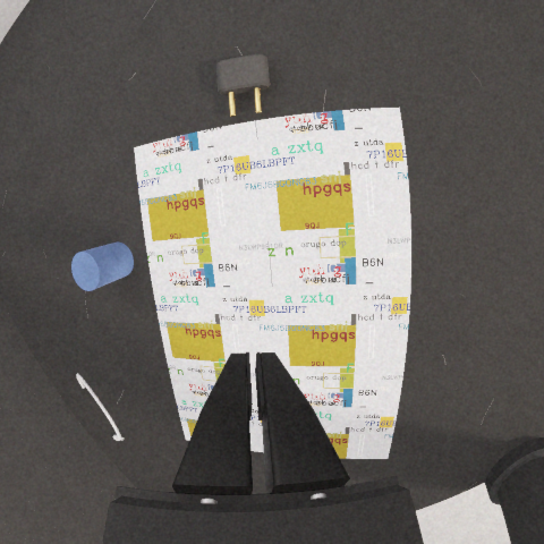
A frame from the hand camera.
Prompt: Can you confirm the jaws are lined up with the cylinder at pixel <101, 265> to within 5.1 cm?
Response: no

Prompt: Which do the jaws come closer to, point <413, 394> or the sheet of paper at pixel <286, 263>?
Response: Should be the sheet of paper at pixel <286, 263>.

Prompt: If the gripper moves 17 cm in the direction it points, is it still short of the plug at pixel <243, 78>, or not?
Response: no

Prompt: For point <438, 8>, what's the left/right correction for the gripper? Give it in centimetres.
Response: Roughly 14.3 cm to the right for point <438, 8>.

